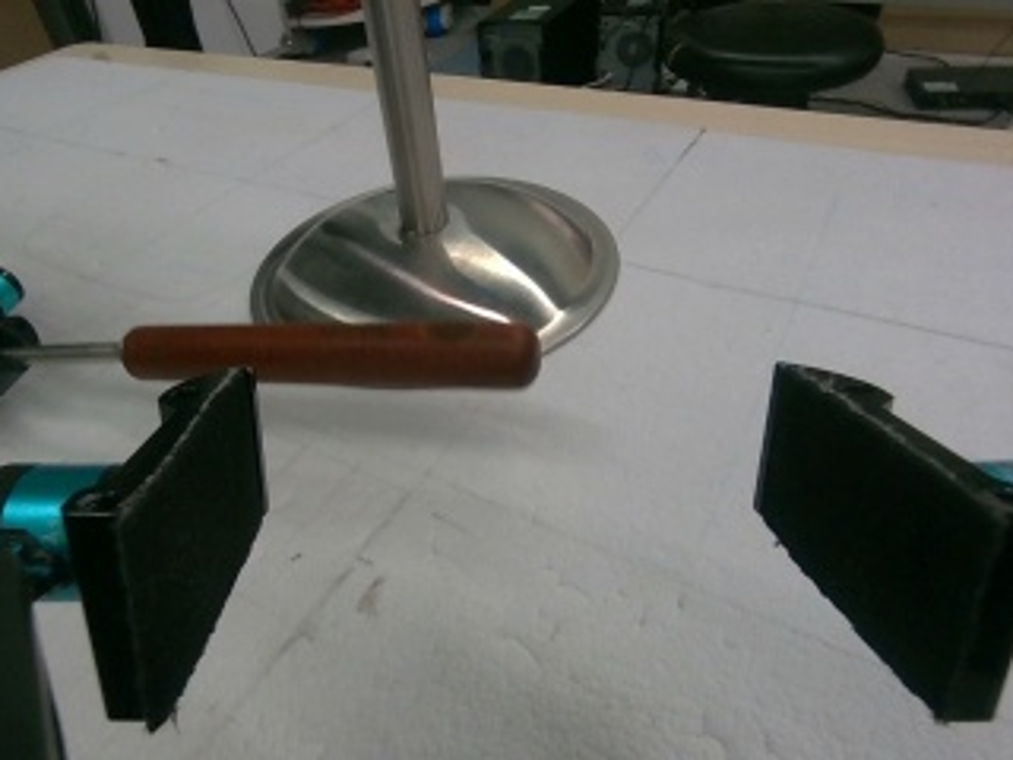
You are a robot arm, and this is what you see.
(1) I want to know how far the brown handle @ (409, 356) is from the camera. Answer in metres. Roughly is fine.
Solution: About 0.18 metres from the camera.
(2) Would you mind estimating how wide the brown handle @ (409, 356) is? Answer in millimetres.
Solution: I'd put it at 16 millimetres.
